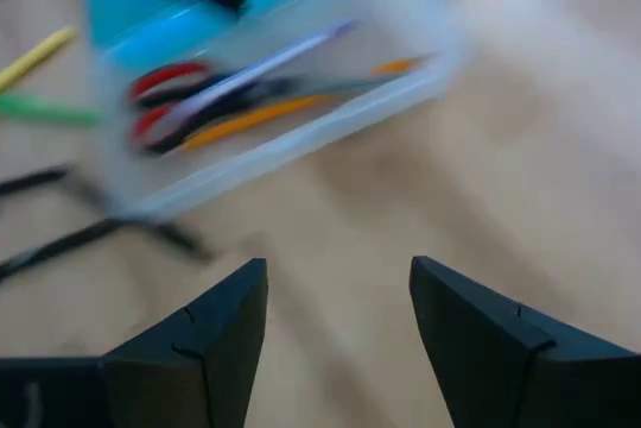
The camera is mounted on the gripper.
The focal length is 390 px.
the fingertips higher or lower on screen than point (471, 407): Higher.
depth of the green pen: 32.6 centimeters.
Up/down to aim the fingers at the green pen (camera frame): Up.
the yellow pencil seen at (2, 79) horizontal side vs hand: Left.
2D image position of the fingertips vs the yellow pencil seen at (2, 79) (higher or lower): Lower.
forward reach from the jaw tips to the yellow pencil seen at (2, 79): 26.1 centimeters.
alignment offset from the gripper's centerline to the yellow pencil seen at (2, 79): Left by 28.3 centimeters; up by 4.8 centimeters.
